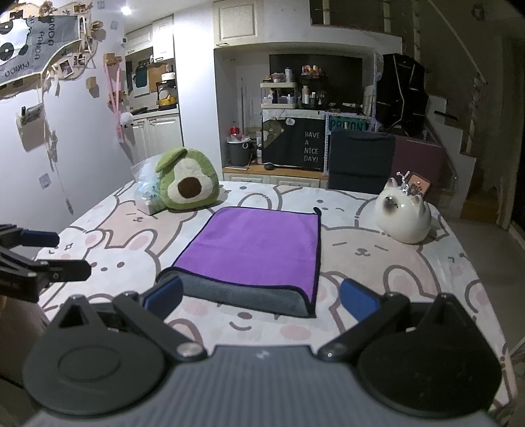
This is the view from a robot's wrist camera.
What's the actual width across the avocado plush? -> around 17.1 cm
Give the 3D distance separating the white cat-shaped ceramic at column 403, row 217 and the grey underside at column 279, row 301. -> around 35.4 cm
